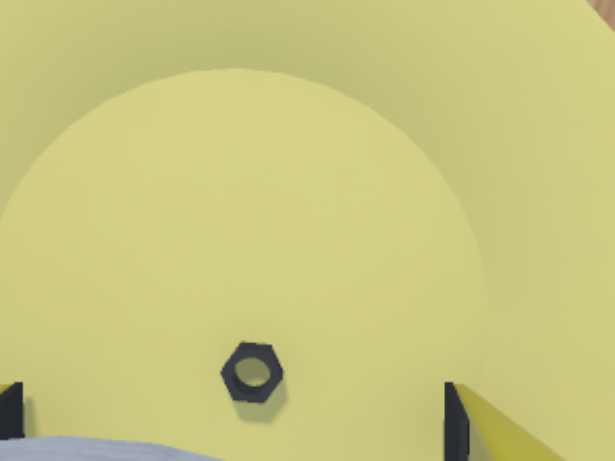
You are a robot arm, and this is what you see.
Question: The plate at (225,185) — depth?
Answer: roughly 15.3 centimeters

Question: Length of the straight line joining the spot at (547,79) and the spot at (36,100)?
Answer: roughly 8.8 centimeters

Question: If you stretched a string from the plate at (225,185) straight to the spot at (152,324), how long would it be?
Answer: roughly 2.9 centimeters

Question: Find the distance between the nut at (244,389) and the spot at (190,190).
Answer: roughly 3.7 centimeters

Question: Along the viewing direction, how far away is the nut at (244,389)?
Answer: roughly 15.5 centimeters

